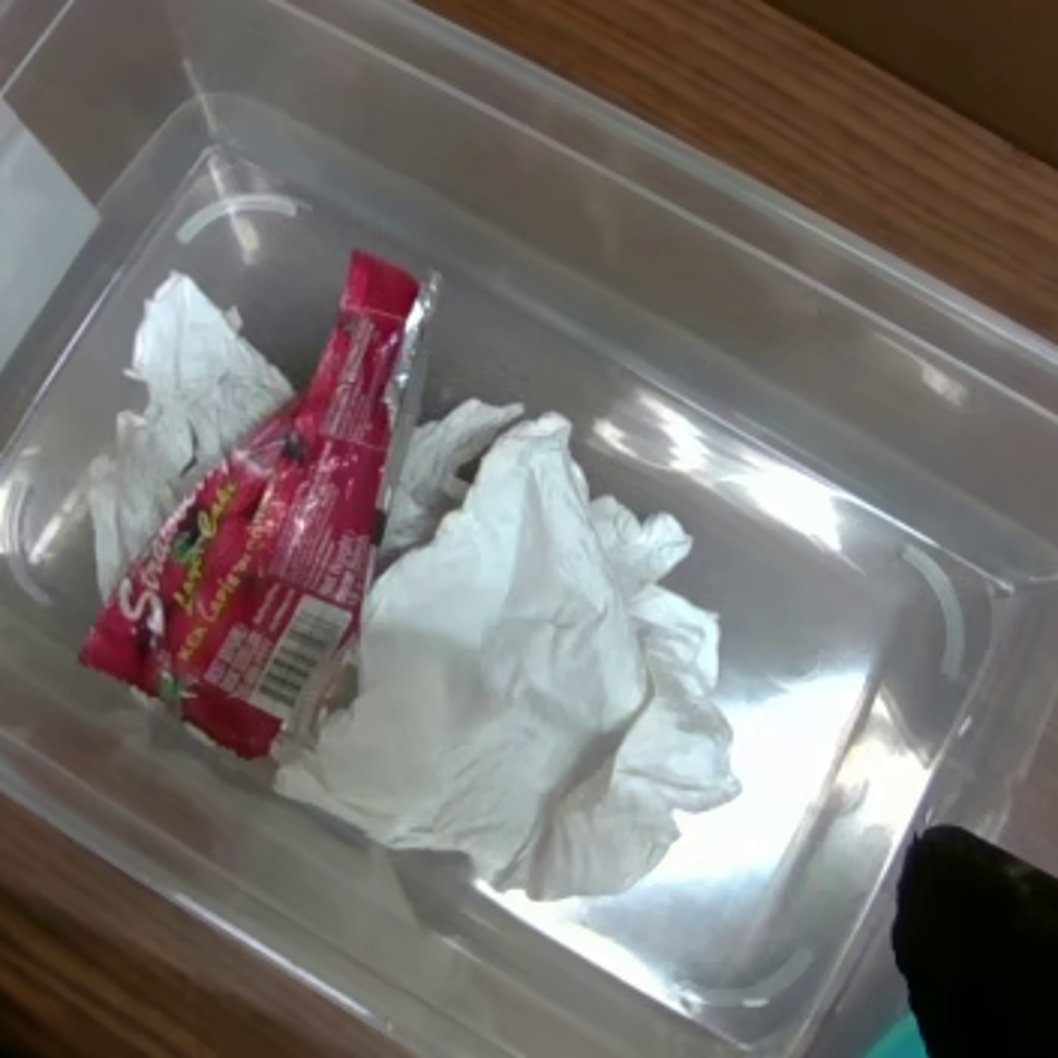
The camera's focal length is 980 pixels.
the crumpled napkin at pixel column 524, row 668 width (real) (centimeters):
10.2
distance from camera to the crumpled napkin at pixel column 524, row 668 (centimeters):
26.5
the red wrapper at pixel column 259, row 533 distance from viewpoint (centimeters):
26.7
